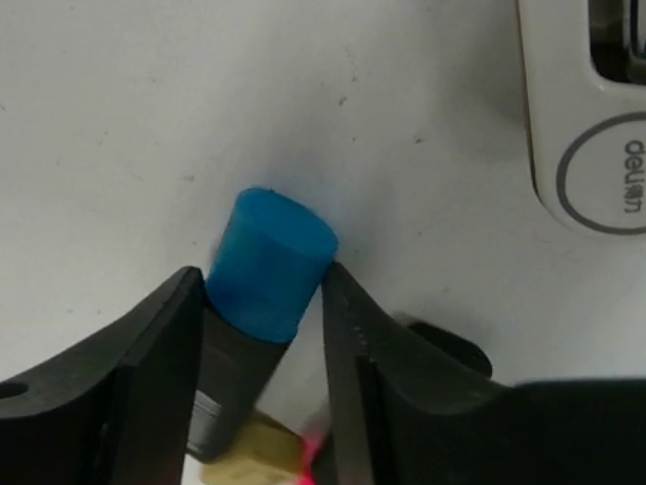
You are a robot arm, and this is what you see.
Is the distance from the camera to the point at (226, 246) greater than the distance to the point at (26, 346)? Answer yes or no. no
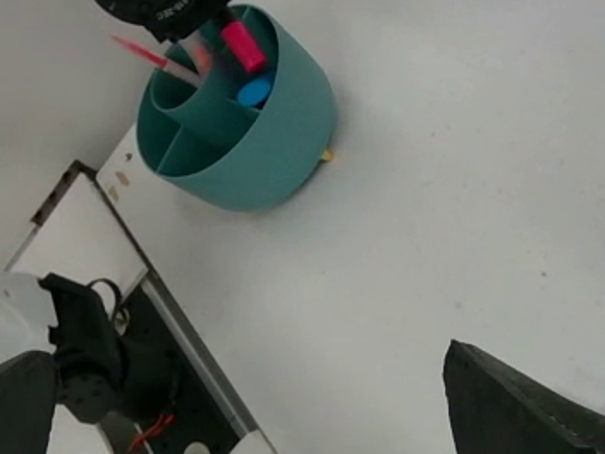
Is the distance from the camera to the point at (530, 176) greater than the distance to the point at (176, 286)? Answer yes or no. no
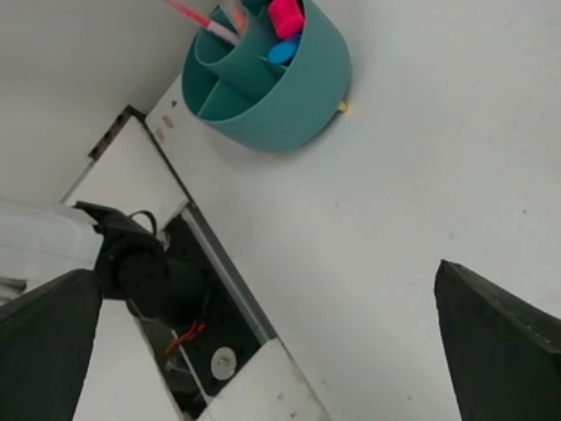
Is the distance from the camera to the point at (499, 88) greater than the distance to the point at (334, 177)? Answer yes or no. no
